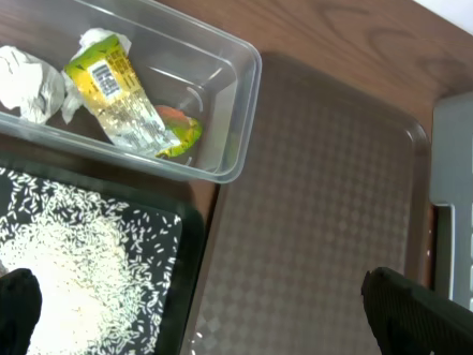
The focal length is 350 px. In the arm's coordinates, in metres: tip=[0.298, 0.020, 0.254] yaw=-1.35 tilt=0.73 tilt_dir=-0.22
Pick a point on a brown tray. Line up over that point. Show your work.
Brown tray: at (320, 215)
Where the gripper would land: (101, 245)
Error right in the picture: about 0.259 m
Error up in the picture: about 0.035 m
Picture right, in the arm's axes = (cos(yaw), sin(yaw)) = (cos(-1.35), sin(-1.35)) = (0.219, -0.976)
Picture up, in the arm's axes = (-sin(yaw), cos(yaw)) = (0.976, 0.219)
Move = error right * picture right + error up * picture up = 0.259 * (0.219, -0.976) + 0.035 * (0.976, 0.219) = (0.091, -0.245) m
Target = tip + move = (0.298, 0.020) + (0.091, -0.245) = (0.389, -0.225) m
Distance to move = sqrt(0.091^2 + (-0.245)^2) = 0.261 m
Lined up already (within 0.02 m)? 0.261 >= 0.02, so no
